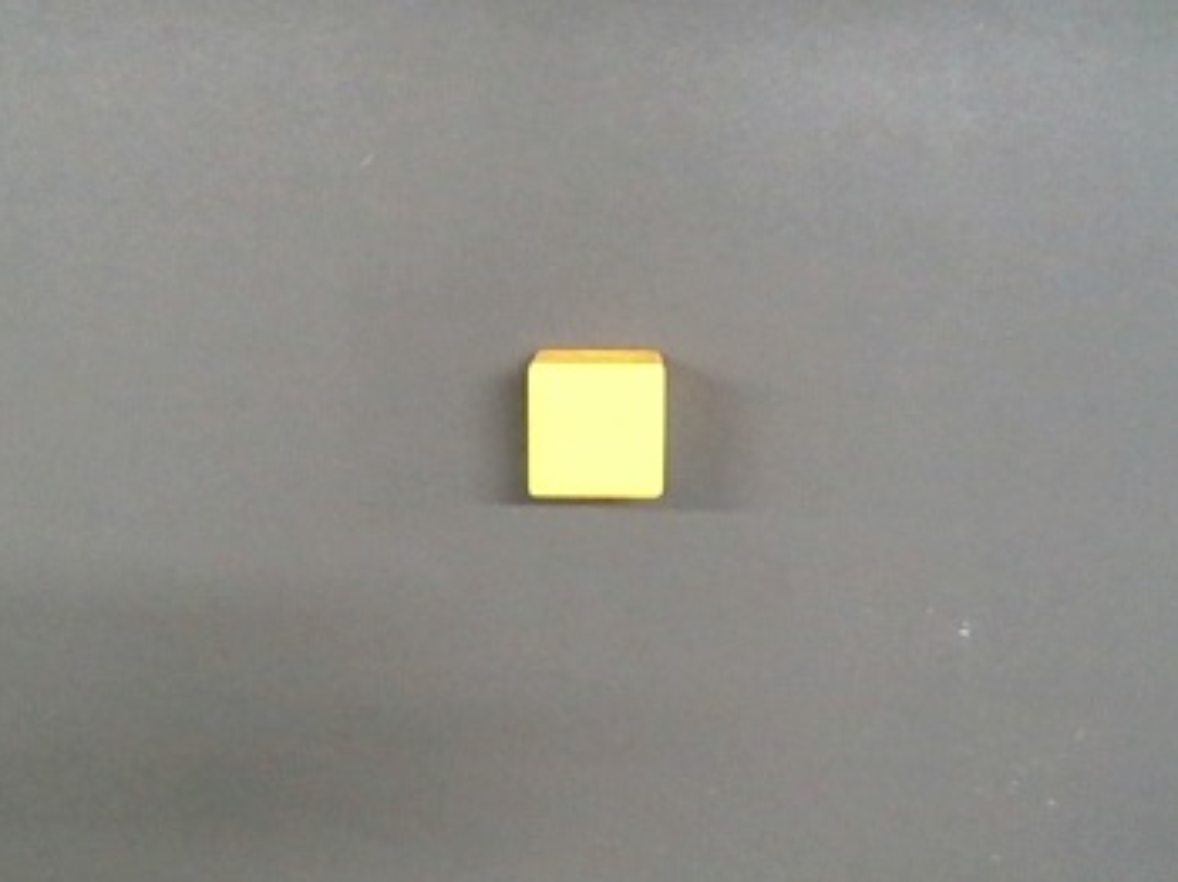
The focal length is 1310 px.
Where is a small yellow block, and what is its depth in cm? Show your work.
Position in the image: (594, 398)
Endpoints: (597, 351), (597, 496)
Size in the image = 496 - 351 = 145 px
Physical size ≈ 5.4 cm
Depth = focal length * physical size / size in the image = 1310 * 5.4 / 145 = 48.8 cm
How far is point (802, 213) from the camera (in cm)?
50.9
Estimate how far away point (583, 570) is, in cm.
54.5
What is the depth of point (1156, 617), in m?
0.539
